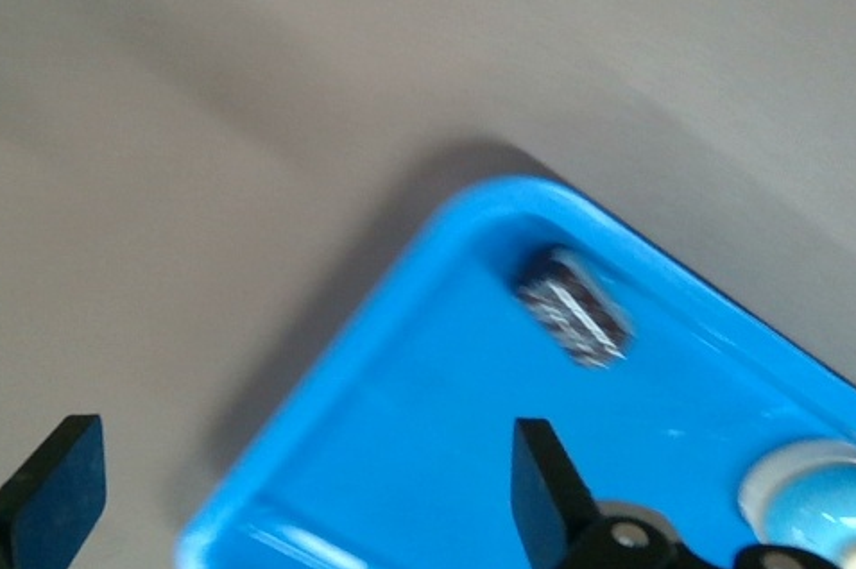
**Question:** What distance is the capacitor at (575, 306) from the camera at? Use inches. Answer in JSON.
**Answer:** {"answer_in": 10.6}

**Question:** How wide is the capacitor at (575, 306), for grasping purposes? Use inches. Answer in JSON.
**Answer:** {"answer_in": 1.0}

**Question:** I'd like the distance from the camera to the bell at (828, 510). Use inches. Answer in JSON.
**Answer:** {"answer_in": 11.7}

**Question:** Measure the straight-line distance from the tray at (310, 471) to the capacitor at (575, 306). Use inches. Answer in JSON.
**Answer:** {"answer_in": 6.1}

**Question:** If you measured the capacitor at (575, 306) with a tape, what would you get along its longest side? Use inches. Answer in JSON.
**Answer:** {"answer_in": 1.9}

